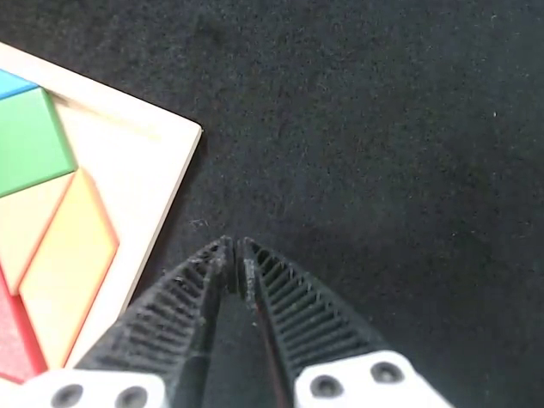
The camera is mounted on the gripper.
1. Order the surface at x=272, y=246 and the surface at x=503, y=57 by distance to the camera: which is closest?
The surface at x=272, y=246
2. Order the surface at x=508, y=254 and the surface at x=251, y=392 by distance to the camera: which is closest?
The surface at x=251, y=392
3. Order the surface at x=427, y=276 and the surface at x=90, y=386 by distance to the camera: which is closest?
The surface at x=90, y=386
4. Distance from the surface at x=427, y=276 to the surface at x=272, y=246?
0.066 meters
5. I'd like the distance from the camera to the surface at x=67, y=301.
0.142 meters
